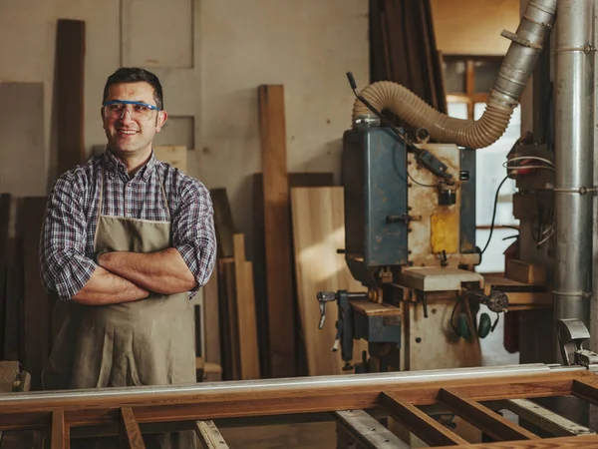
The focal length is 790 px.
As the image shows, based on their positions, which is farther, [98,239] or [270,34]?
[270,34]

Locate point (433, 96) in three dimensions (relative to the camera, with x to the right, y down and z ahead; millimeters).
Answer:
(808, -772, 4762)

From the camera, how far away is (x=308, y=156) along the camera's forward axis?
4.93 metres

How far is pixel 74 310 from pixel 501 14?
6129 millimetres

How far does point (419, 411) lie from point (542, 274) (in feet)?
6.62

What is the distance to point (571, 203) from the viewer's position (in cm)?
310

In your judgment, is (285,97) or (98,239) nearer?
(98,239)

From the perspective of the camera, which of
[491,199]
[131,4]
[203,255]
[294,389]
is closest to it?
[294,389]

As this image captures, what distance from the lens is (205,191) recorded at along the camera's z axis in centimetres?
226

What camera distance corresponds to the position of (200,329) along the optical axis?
14.7 ft

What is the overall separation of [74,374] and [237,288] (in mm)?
2464

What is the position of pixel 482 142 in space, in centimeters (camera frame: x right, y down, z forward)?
(80, -36, 344)

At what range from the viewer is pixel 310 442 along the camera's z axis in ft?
12.6

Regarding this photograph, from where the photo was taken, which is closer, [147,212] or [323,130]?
[147,212]

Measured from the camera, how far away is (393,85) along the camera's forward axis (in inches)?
141

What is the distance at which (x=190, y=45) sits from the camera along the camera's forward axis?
188 inches

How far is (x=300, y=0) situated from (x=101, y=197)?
310 centimetres

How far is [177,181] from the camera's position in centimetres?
222

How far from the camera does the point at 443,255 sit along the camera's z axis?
3.42m

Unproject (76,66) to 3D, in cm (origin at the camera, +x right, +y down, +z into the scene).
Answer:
(-130, -92, 459)

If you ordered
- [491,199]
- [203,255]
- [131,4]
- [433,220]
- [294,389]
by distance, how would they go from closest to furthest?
[294,389] → [203,255] → [433,220] → [131,4] → [491,199]

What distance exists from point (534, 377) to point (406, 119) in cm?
199

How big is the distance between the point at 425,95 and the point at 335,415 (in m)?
3.46
